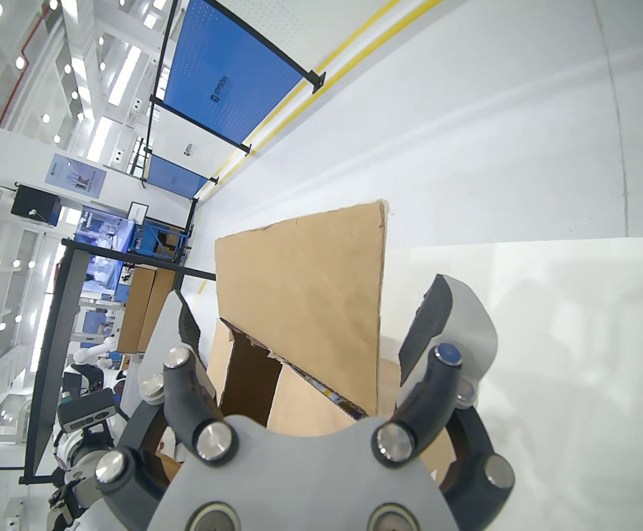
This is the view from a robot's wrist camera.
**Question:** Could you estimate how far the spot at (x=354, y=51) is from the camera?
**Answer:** 170.0 cm

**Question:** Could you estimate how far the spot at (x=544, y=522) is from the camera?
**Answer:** 17.5 cm

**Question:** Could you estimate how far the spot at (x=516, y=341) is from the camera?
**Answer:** 22.0 cm

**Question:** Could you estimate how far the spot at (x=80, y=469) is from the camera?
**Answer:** 29.8 cm

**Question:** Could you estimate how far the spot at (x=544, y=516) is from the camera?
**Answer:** 17.7 cm

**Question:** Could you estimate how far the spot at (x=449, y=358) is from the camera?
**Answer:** 7.3 cm

